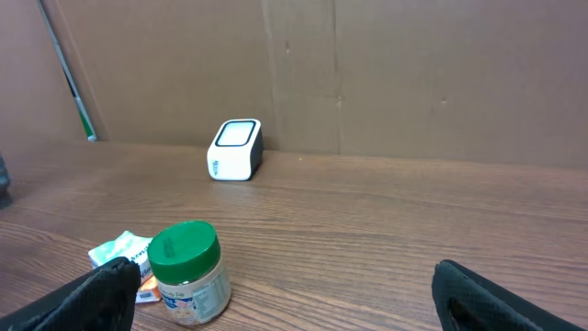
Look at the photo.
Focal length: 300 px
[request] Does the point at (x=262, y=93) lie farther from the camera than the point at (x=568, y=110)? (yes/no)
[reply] yes
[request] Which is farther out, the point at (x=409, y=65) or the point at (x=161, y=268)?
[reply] the point at (x=409, y=65)
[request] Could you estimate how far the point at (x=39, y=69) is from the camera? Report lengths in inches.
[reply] 36.1 in
